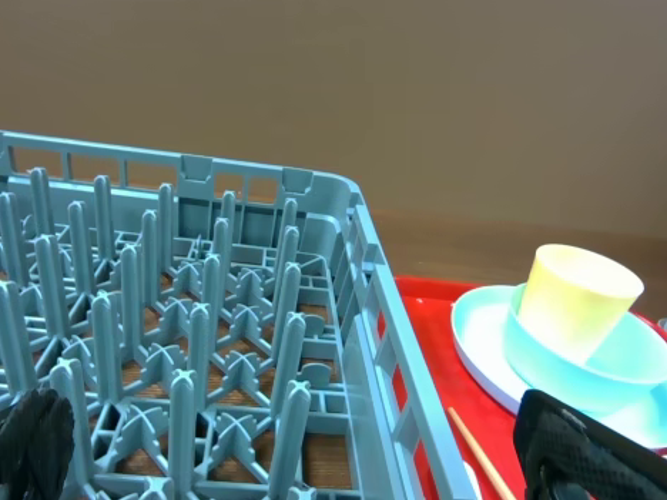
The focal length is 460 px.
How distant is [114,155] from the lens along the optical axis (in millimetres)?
406

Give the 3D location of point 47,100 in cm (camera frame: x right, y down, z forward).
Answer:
(-34.2, -17.9, 52.3)

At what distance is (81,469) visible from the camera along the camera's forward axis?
0.224m

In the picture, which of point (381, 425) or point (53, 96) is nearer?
point (381, 425)

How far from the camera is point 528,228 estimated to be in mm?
662

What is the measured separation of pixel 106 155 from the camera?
15.97 inches

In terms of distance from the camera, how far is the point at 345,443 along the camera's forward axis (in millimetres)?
306

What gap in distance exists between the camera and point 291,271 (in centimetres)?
35.2

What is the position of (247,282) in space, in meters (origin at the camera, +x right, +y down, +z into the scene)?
(-0.076, 0.028, 0.399)

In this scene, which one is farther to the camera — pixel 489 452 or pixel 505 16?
pixel 505 16

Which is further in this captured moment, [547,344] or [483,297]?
[483,297]

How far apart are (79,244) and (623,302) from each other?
0.403 m

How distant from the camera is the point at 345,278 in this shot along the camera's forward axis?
385mm

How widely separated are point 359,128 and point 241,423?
0.422 m

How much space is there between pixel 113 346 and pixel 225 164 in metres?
0.215

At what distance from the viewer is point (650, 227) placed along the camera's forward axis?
0.730 m

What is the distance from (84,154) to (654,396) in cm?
51.3
